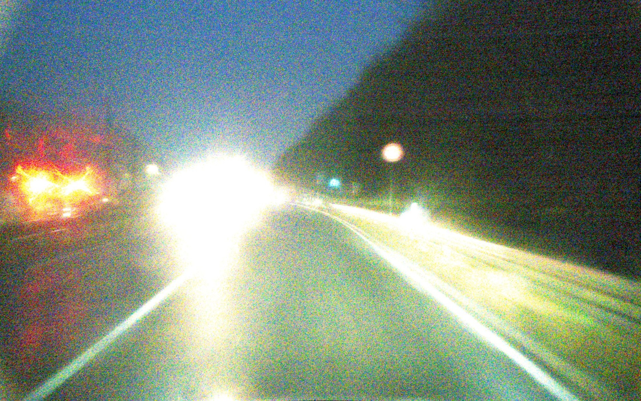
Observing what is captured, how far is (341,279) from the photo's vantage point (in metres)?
10.1

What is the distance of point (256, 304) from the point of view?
7451mm

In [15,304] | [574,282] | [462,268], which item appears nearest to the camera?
[574,282]

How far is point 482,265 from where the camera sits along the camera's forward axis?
863cm

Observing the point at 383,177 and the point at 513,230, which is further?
the point at 383,177

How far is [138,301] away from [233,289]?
6.51 ft

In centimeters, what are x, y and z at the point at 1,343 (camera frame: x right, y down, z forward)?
(-344, 148, 572)

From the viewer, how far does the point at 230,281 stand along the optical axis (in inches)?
380

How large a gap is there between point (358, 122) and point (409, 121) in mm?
1815

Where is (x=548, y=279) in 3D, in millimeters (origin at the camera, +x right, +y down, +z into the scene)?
(2640, 928, 6402)

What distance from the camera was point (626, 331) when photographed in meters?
4.91

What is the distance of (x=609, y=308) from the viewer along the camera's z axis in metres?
5.36

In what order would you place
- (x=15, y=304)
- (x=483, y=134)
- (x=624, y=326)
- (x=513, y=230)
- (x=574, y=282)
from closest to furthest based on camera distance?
(x=624, y=326) → (x=574, y=282) → (x=15, y=304) → (x=513, y=230) → (x=483, y=134)

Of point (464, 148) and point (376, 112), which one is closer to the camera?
point (376, 112)

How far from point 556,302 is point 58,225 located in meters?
15.5

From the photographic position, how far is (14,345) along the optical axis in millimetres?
5559

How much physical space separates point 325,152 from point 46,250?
9.24 meters

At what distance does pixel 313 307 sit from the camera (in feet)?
24.2

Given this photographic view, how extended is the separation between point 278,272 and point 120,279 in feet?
9.76

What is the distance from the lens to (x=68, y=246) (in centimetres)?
1711

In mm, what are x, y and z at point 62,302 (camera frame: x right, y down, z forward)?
(-3751, 1426, 7670)

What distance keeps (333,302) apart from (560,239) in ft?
20.1

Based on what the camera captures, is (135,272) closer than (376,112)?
Yes
